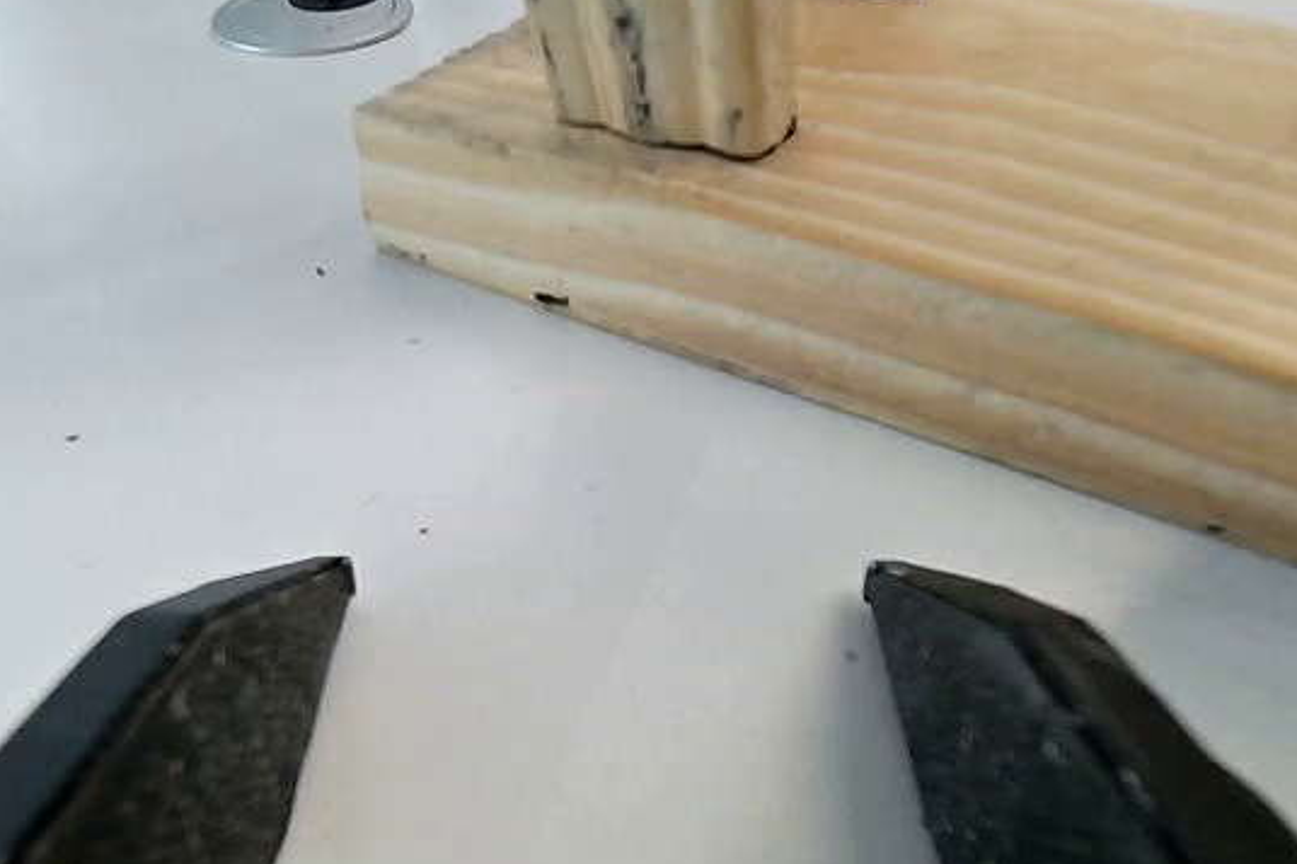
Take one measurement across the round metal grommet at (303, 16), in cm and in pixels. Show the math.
Real span ≈ 6.5 cm
Edge pixels: (211, 16), (410, 16)
Span in the image = 410 - 211 = 199 px
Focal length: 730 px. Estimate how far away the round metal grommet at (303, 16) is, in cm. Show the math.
Distance from the camera = focal length * real span / span in the image = 730 * 6.5 / 199 = 23.8 cm
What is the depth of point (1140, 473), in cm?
11.1
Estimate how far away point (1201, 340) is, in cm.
9.8
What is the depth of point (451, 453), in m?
0.123
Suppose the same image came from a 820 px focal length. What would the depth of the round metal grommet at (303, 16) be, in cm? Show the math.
Distance from the camera = focal length * real span / span in the image = 820 * 6.5 / 199 = 26.8 cm
